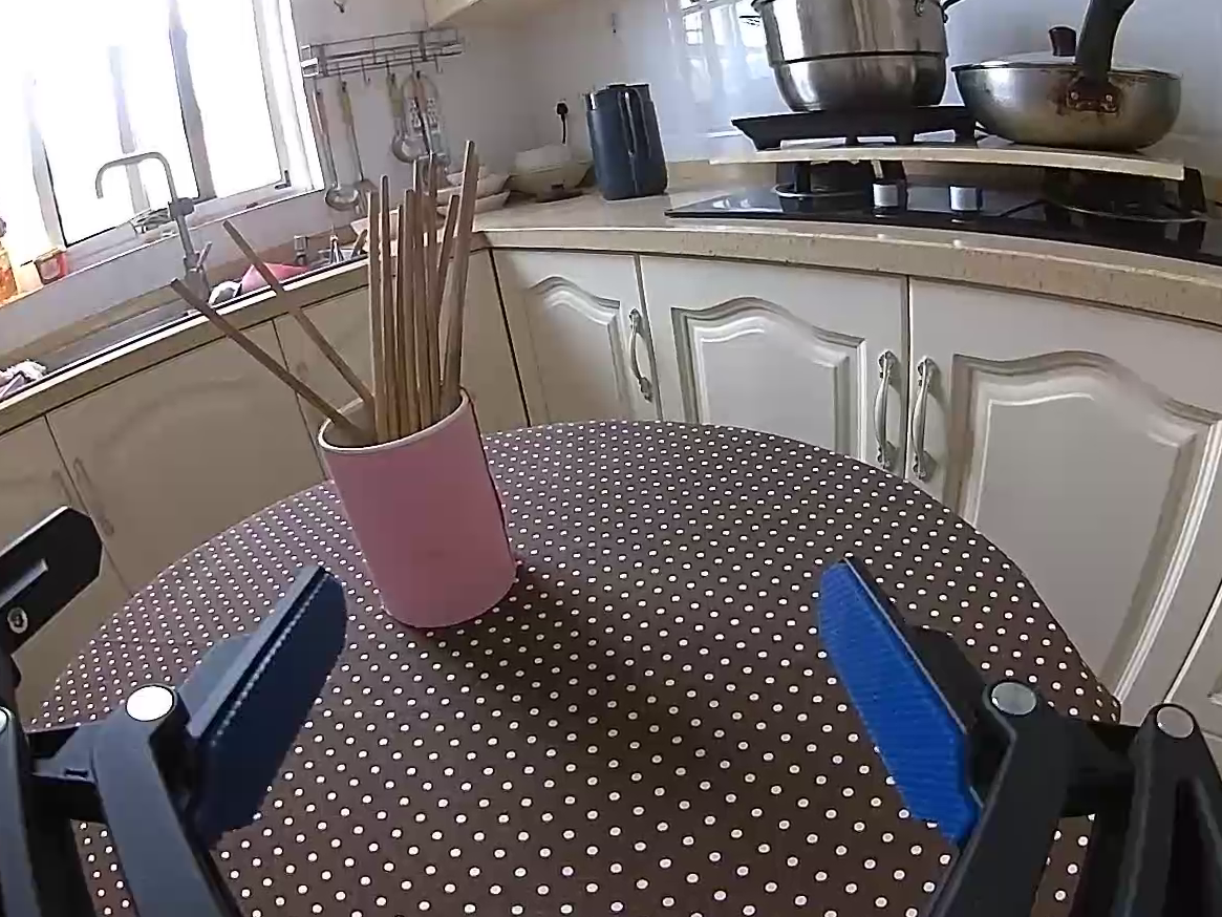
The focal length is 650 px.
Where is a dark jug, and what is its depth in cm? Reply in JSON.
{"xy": [627, 148], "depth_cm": 121.9}
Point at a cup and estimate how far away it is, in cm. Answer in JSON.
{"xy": [423, 508], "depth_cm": 30.4}
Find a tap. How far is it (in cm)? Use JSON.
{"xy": [178, 210], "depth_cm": 119.9}
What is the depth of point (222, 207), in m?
1.445
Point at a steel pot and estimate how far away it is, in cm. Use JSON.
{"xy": [854, 16], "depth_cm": 70.5}
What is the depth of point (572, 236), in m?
1.000
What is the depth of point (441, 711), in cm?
27.1
